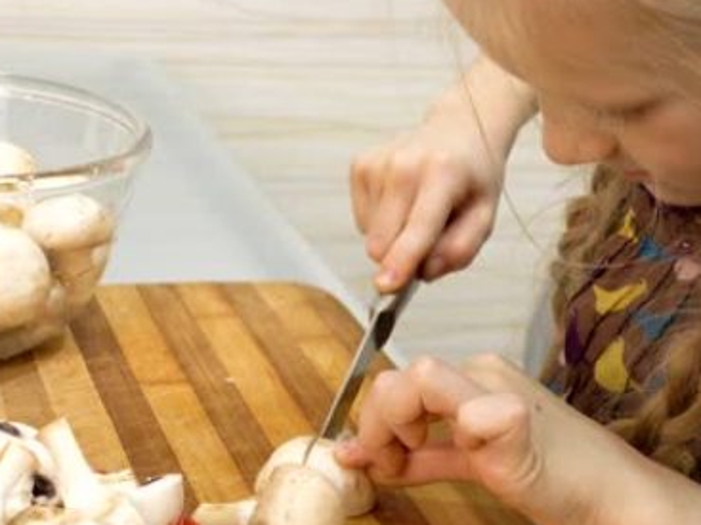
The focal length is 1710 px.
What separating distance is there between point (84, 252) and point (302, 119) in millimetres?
658

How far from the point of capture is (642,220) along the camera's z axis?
97 centimetres

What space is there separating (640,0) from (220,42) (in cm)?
86

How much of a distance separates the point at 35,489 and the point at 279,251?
1.48 feet

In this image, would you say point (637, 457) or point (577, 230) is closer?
point (637, 457)

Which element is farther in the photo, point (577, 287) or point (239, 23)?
point (239, 23)

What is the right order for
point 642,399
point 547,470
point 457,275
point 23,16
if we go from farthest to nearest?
point 457,275 > point 23,16 > point 642,399 > point 547,470

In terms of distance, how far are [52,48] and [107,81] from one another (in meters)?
0.07

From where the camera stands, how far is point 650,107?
73 centimetres

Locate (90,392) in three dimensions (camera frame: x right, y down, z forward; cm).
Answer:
(-14, 7, 91)

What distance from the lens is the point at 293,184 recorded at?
1.60 m

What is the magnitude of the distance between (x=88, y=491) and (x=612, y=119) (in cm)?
27

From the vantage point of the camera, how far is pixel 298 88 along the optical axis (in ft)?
5.11

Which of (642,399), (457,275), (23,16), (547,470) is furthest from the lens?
(457,275)

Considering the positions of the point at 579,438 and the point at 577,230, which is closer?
the point at 579,438

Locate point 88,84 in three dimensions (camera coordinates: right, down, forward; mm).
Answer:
(-213, -144, 1390)

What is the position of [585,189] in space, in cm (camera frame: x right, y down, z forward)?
(15, -5, 113)

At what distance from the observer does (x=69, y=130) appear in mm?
1066

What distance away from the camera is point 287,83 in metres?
1.55

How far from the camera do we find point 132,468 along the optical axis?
2.72ft

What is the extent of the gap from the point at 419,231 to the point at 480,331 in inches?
34.3

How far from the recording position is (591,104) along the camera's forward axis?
73cm

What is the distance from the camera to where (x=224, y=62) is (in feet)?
4.96
